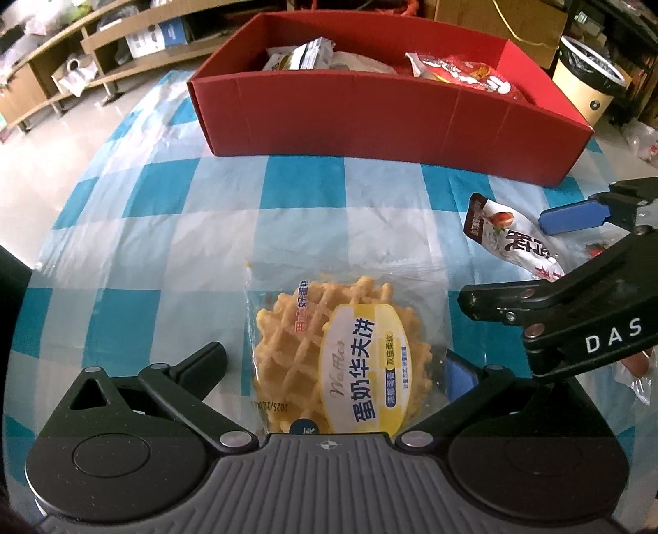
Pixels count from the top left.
true distance point 415,29 to point 555,167 (inches) ... 8
true distance point 268,291 to point 400,334 (inches) ... 3
true distance point 509,417 to point 469,160 (inches) ... 7
point 469,160 observed depth (inches) ... 8
point 400,334 depth estimate (inches) ... 5
